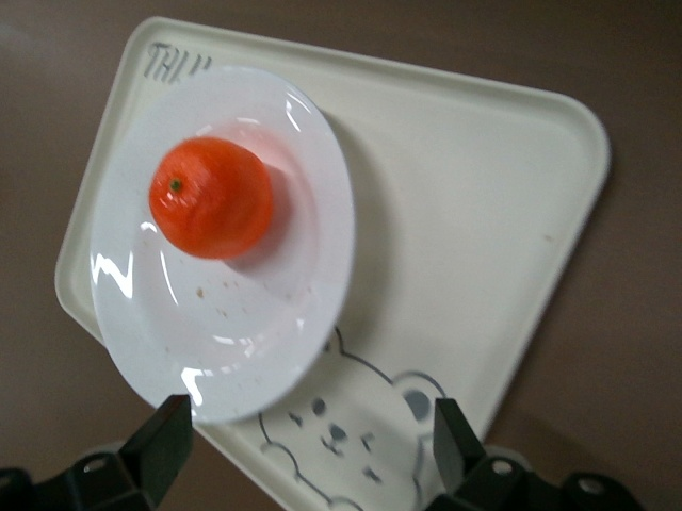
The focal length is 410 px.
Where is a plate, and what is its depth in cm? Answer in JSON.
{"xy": [310, 181], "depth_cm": 24.0}
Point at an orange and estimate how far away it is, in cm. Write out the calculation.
Pixel: (211, 196)
Edge pixels: (156, 170), (269, 227)
Size in the image = √((269 − 156)² + (227 − 170)²) = 127 px
Real size ≈ 7.1 cm
Distance = focal length × real size ÷ size in the image = 410 × 7.1 ÷ 127 = 22.9 cm
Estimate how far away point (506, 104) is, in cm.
21.3
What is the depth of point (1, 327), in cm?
43.4
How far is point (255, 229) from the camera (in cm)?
24.2
